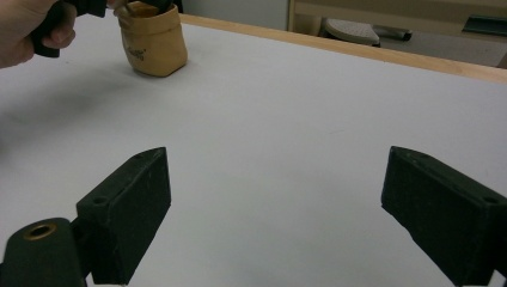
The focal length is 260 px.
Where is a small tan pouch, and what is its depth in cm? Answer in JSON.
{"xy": [152, 34], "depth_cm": 30.8}
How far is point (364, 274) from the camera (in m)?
0.160
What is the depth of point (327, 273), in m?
0.161
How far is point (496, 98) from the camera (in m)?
0.292
